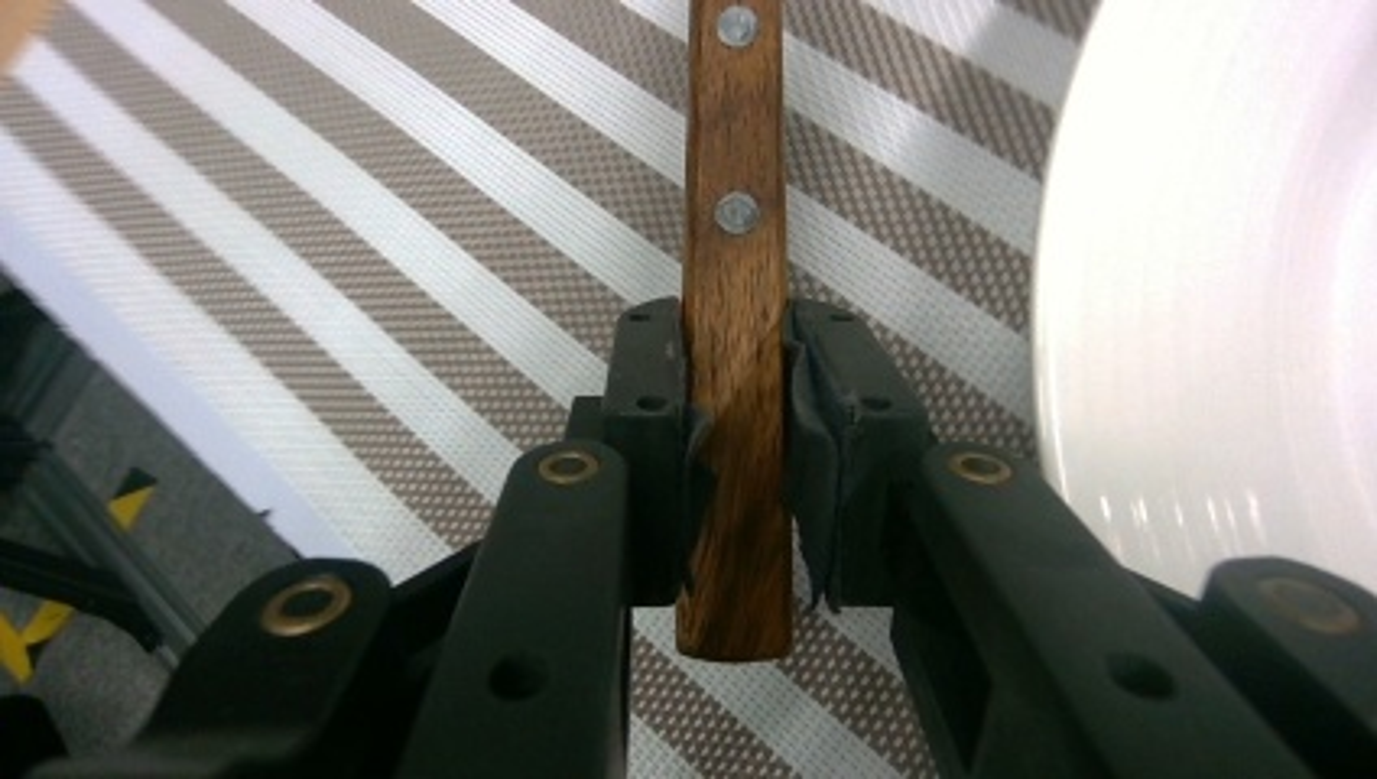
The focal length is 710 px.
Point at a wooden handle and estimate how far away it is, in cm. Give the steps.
Pixel: (738, 608)
Opposite edges: (686, 331), (781, 331)
Span in pixels = 781 - 686 = 95 px
Real span: about 1.3 cm
Depth = focal length * real span / span in pixels = 710 * 1.3 / 95 = 9.7 cm
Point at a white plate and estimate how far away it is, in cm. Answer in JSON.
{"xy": [1206, 293], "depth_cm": 8.4}
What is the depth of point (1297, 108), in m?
0.087
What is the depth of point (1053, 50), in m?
0.119
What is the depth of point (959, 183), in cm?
12.1
